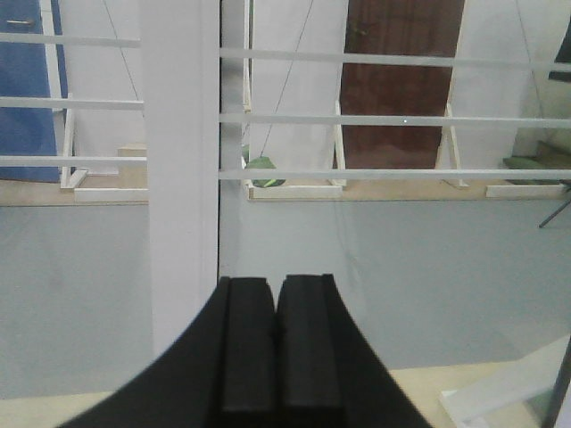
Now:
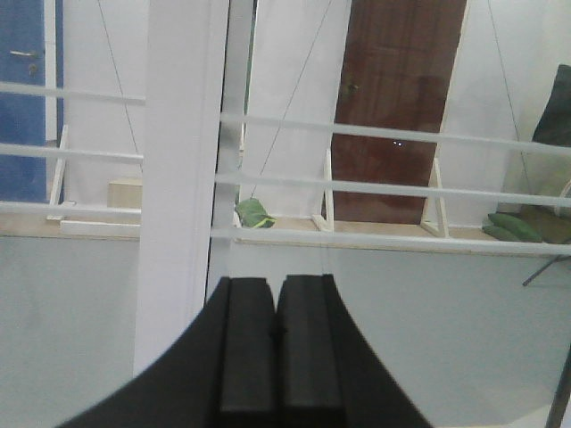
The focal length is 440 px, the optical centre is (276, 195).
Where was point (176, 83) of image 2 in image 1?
[172, 18]
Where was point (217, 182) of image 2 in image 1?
[222, 122]
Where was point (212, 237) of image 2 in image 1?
[221, 181]
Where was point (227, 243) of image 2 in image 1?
[236, 187]
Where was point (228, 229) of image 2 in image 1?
[238, 172]
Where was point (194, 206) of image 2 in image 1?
[202, 149]
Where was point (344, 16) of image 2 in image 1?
out of view
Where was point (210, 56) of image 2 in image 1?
out of view
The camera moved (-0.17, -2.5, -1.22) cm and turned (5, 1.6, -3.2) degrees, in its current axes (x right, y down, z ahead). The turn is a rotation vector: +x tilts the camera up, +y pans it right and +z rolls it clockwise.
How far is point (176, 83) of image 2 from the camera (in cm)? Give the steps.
Same point in image 1: (172, 18)
Lens distortion: small
Without the rotation = (172, 18) rotated by (-5, -1.6, 3.2) degrees = (171, 55)
Shift in y = 55 - 83 = -28 px
Pixels from centre = 55 - 195 = -140 px
Depth = (focal length · move down - pixels from centre · move ahead) / shift = (440 · (-2.5) - (-140) · (-1.22)) / (-28) = (-1100 - 170.8) / (-28) = -1270.8 / (-28) = 45.4 cm
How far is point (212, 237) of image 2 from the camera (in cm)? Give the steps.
Same point in image 1: (221, 181)
Lens distortion: small
Without the rotation = (221, 181) rotated by (-5, -1.6, 3.2) degrees = (208, 216)
Shift in y = 216 - 237 = -21 px
Pixels from centre = 216 - 195 = 21 px
Depth = (focal length · move down - pixels from centre · move ahead) / shift = (440 · (-2.5) - 21 · (-1.22)) / (-21) = (-1100 - (-25.62)) / (-21) = -1074.38 / (-21) = 51.2 cm
